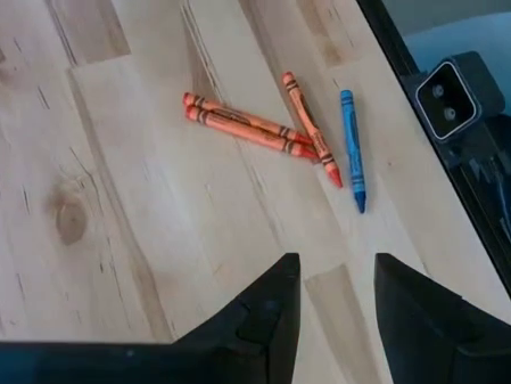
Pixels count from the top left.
<question>Does a tool sliding straight from the blue crayon at (346, 96) to the orange crayon at (209, 119) move toward the image's right edge?</question>
<answer>No</answer>
<question>Suppose the blue crayon at (346, 96) is rotated so it points at the orange crayon at (209, 119). Does it then point left or right in the camera's view?</question>
<answer>Left</answer>
